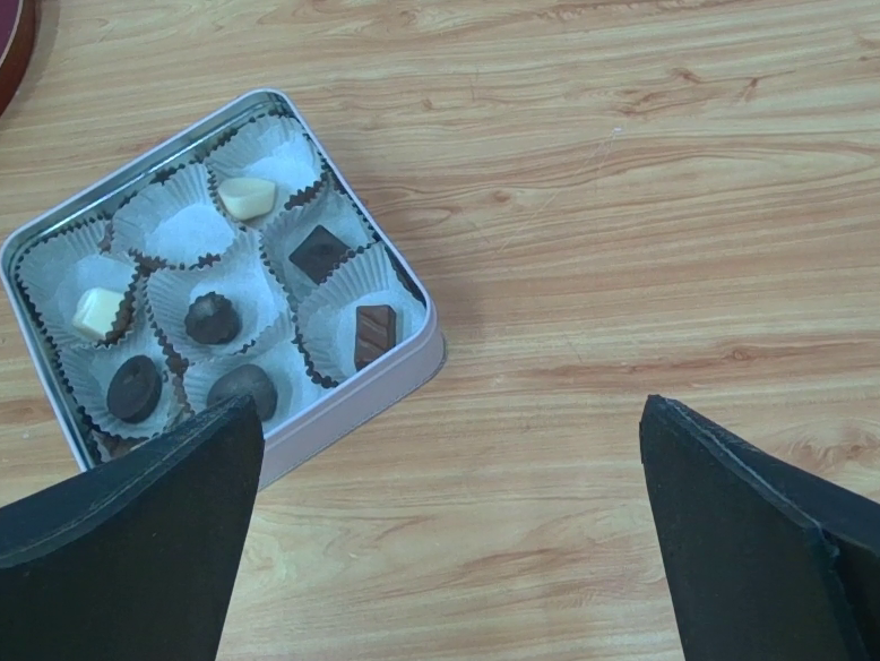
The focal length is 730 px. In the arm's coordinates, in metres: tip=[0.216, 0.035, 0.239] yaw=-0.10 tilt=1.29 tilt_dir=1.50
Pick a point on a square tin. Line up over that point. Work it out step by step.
Square tin: at (222, 292)
Spot straight below the gripper: (501, 549)
Error right in the picture ≈ -0.147 m
Error up in the picture ≈ 0.133 m
Picture right, in the arm's axes = (cos(yaw), sin(yaw)) = (cos(-0.10), sin(-0.10)) = (0.995, -0.100)
Picture up, in the arm's axes = (-sin(yaw), cos(yaw)) = (0.100, 0.995)
Move = error right * picture right + error up * picture up = -0.147 * (0.995, -0.100) + 0.133 * (0.100, 0.995) = (-0.133, 0.147) m
New position = tip + move = (0.216, 0.035) + (-0.133, 0.147) = (0.083, 0.182) m
Distance to move = sqrt((-0.133)^2 + 0.147^2) = 0.198 m
Lined up to begin with (within 0.02 m)? 0.198 >= 0.02, so no
